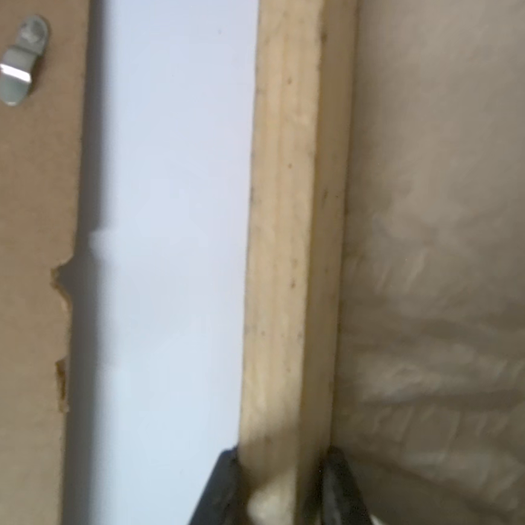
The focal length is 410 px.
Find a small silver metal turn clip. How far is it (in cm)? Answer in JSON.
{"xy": [26, 51], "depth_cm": 12.2}
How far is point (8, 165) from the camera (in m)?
0.127
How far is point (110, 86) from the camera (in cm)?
11.5
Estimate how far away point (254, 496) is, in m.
0.080
